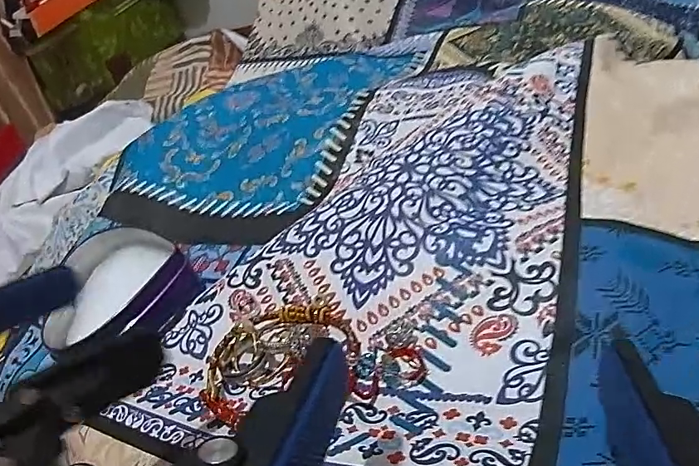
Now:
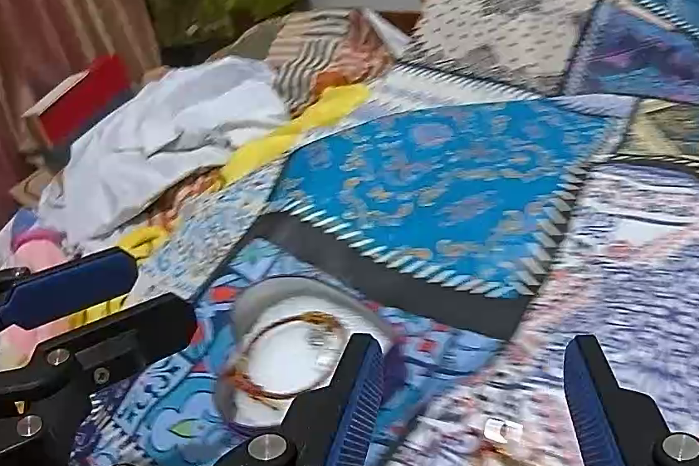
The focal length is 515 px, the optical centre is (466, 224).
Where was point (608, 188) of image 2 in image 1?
[391, 99]
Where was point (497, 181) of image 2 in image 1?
[291, 120]
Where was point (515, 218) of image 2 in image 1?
[305, 145]
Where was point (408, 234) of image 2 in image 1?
[215, 183]
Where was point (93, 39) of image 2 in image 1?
out of view
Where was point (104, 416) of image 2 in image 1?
out of view
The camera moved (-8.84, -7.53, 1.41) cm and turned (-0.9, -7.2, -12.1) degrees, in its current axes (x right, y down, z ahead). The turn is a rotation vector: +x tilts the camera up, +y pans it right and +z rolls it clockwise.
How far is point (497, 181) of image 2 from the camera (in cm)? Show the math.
Same point in image 1: (291, 120)
Lens distortion: too large to triangulate
Estimated depth ≈ 36.7 cm
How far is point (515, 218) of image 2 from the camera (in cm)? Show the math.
Same point in image 1: (305, 145)
Lens distortion: too large to triangulate
Estimated depth ≈ 34.2 cm
